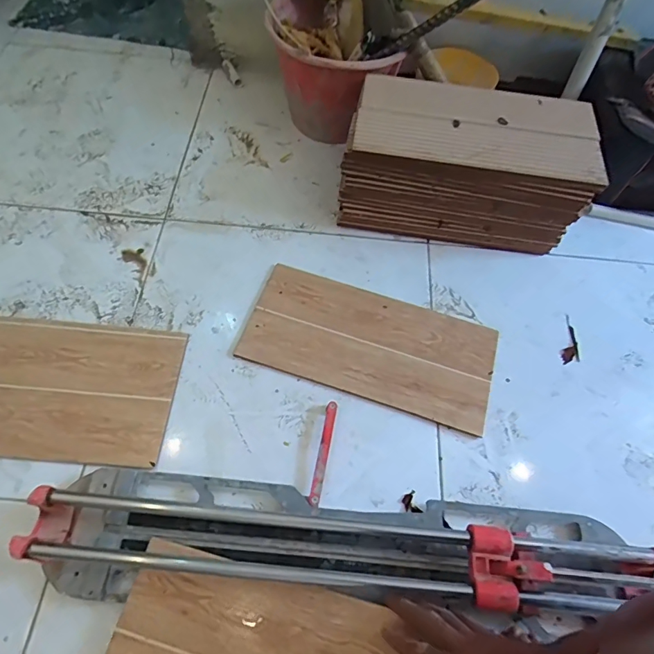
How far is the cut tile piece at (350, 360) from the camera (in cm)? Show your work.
Edges: (252, 306), (489, 385)
True span ~ 40.3 cm
Apparent span = sqrt((489 - 252)**2 + (385 - 306)**2) = 250 px
Focal length ~ 430 px
Distance = focal length * true span / apparent span = 430 * 40.3 / 250 = 69.3 cm
